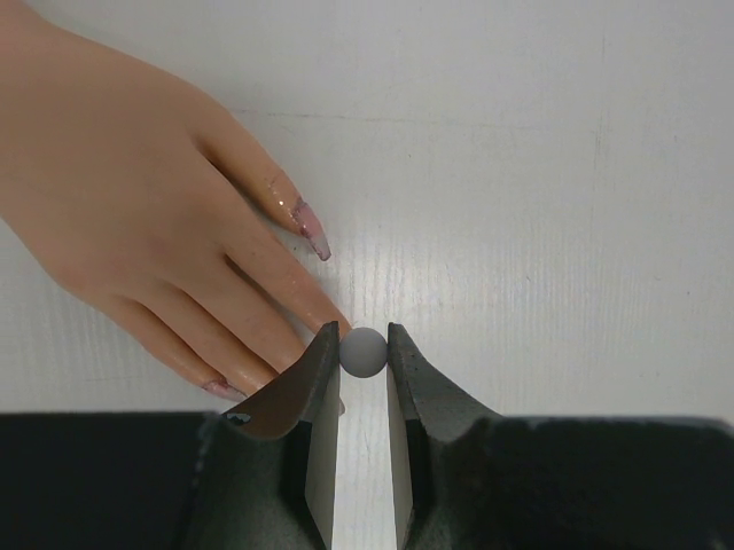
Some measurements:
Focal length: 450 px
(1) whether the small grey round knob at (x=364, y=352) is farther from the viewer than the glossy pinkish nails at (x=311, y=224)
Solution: No
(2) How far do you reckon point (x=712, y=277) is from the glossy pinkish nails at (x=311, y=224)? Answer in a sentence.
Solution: The segment joining point (x=712, y=277) and the glossy pinkish nails at (x=311, y=224) has a length of 235 mm.
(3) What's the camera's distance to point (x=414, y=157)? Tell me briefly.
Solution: Point (x=414, y=157) sits 205 mm from the camera.
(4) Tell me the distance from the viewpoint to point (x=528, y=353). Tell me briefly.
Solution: The distance from the camera to point (x=528, y=353) is 231 mm.
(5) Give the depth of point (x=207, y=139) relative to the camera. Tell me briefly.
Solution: Point (x=207, y=139) is at a depth of 162 mm.
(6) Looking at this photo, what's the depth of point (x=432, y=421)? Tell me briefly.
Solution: From the lens, point (x=432, y=421) is about 74 mm away.
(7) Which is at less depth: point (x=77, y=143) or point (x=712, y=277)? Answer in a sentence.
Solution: Between point (x=77, y=143) and point (x=712, y=277), the one more in the foreground is point (x=77, y=143).
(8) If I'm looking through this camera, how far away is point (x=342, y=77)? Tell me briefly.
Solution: Along the camera's viewing axis, point (x=342, y=77) is 194 mm out.
